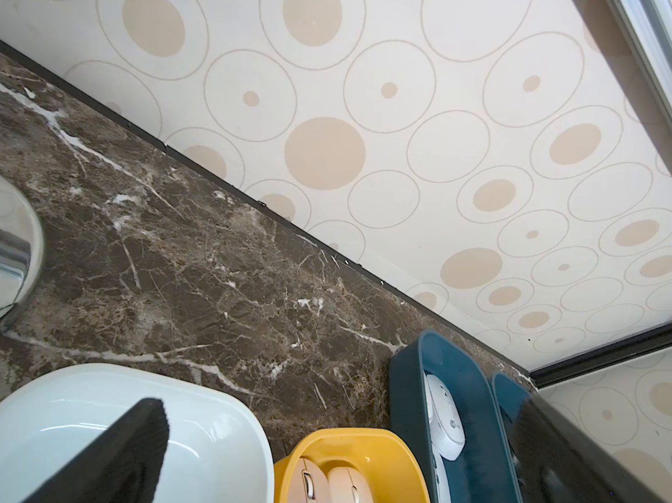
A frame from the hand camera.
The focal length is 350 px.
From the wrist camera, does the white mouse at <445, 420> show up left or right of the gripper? right
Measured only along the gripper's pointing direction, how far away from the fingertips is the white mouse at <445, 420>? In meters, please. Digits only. 0.230
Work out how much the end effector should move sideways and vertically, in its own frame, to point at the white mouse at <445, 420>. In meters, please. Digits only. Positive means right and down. [0.138, 0.332]
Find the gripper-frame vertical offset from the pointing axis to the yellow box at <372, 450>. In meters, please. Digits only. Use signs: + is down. 0.254
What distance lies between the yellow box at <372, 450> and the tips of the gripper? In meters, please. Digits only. 0.294
